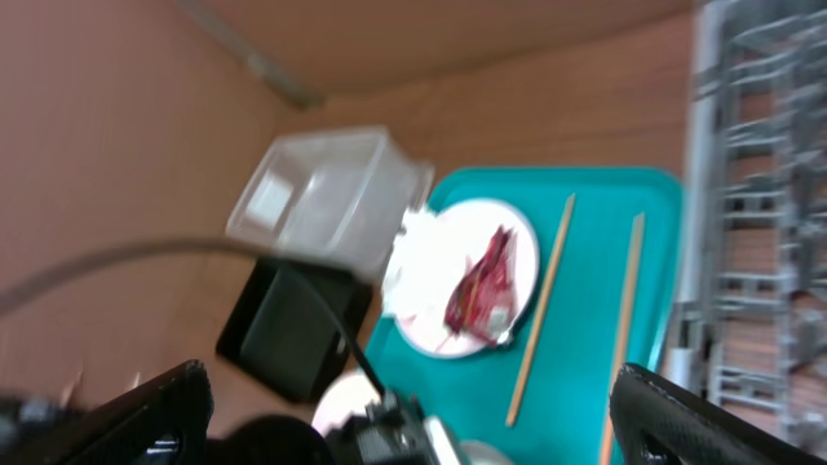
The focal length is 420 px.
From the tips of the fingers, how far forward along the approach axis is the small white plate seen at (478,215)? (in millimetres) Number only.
392
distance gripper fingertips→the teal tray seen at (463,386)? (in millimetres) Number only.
356
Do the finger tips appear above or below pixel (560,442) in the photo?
above
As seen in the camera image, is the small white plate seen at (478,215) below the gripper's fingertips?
no
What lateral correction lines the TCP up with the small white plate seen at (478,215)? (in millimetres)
79 to the right
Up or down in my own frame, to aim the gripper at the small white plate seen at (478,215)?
down
